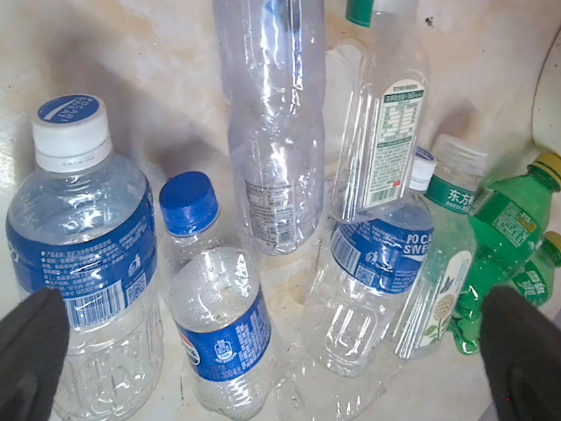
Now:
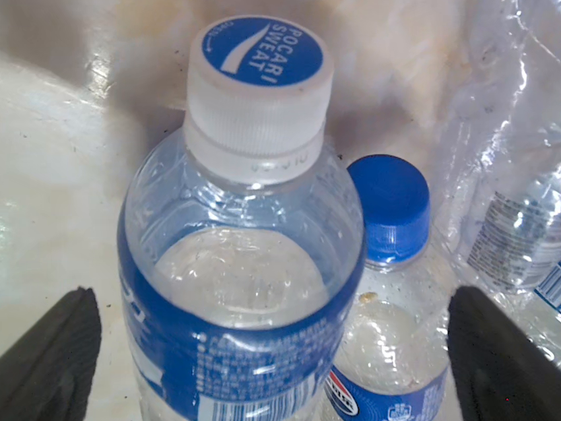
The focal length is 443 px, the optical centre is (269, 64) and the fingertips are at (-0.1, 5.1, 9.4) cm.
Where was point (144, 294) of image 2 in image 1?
[17, 240]
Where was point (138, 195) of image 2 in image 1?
[17, 195]
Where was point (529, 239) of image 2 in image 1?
[268, 207]
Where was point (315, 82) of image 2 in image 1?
[91, 120]
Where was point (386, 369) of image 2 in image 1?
[200, 310]
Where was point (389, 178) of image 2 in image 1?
[190, 183]
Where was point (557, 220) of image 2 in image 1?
[275, 190]
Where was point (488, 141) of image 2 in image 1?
[239, 151]
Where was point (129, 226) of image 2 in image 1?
[11, 210]
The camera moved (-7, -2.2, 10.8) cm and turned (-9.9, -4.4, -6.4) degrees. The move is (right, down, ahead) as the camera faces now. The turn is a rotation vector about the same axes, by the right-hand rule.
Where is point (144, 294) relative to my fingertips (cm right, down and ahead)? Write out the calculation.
In image 1: (17, 240)
Lens distortion: small
Corrected for the turn = (17, 240) rotated by (9.9, 4.4, 6.4) degrees = (58, 127)
Parallax in y = 127 − 294 = -167 px
Pixels from centre = 127 − 64 = 63 px
Depth = (focal length × move down − pixels from centre × move ahead) ÷ parallax = (443 × (-2.2) − 63 × 10.8) ÷ (-167) = (-974.6 − 680.4) ÷ (-167) = -1655 ÷ (-167) = 9.9 cm
Right of the camera ≈ -2.8 cm
Down from the camera ≈ 4.8 cm
Offset = (right, down, depth) − fingertips = (-2.8, 4.8, 9.9) − (-0.1, 5.1, 9.4) = (-2.7, -0.3, 0.5) cm
Between the fingers? maybe
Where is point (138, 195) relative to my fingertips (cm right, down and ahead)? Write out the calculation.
In image 1: (17, 195)
Lens distortion: small
Corrected for the turn = (17, 195) rotated by (9.9, 4.4, 6.4) degrees = (59, 87)
Parallax in y = 87 − 195 = -108 px
Pixels from centre = 87 − 64 = 23 px
Depth = (focal length × move down − pixels from centre × move ahead) ÷ parallax = (443 × (-2.2) − 23 × 10.8) ÷ (-108) = (-974.6 − 248.4) ÷ (-108) = -1223 ÷ (-108) = 11.3 cm
Right of the camera ≈ -3.4 cm
Down from the camera ≈ 3.1 cm
Offset = (right, down, depth) − fingertips = (-3.4, 3.1, 11.3) − (-0.1, 5.1, 9.4) = (-3.3, -2.0, 1.9) cm
Between the fingers? no
